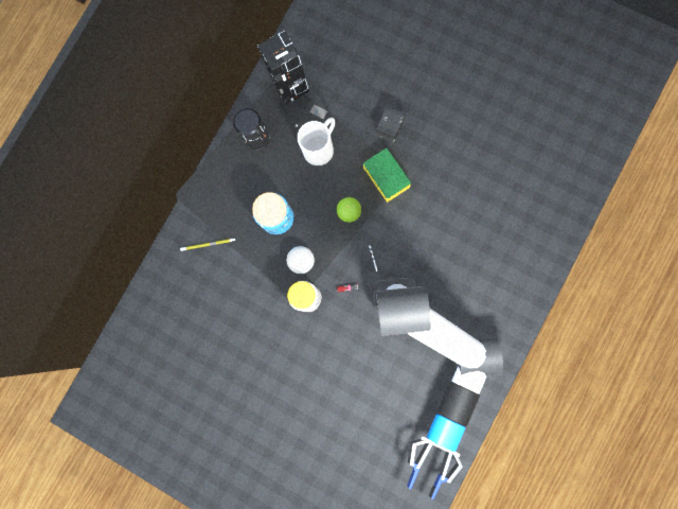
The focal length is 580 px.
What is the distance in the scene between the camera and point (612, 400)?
2018 mm

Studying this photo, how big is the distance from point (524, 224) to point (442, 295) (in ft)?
0.88

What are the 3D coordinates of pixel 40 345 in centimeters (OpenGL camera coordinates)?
(-86.0, -26.1, -167.7)

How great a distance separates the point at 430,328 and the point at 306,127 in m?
0.61

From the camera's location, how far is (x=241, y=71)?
2.00 metres

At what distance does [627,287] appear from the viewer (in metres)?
2.06

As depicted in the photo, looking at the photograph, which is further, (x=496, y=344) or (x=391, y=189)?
(x=391, y=189)

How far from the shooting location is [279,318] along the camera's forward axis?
4.721 ft

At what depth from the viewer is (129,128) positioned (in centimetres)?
155.1

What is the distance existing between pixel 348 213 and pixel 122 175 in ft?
2.23

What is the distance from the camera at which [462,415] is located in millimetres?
1229

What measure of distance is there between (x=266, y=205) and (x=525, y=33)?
0.80m

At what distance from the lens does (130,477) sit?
2096mm

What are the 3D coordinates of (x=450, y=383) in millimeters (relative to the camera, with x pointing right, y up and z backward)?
(243, -280, -1263)

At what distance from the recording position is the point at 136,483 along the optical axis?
209.2 centimetres

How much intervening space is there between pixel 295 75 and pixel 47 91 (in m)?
0.54

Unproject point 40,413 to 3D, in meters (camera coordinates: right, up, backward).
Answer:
(-1.102, -0.585, -2.148)

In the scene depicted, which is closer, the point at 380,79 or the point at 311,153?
the point at 311,153

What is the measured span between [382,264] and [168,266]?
542 millimetres

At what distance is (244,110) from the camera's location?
54.49 inches

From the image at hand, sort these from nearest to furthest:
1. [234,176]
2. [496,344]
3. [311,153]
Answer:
[496,344]
[311,153]
[234,176]

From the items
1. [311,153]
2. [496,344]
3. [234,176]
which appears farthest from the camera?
[234,176]
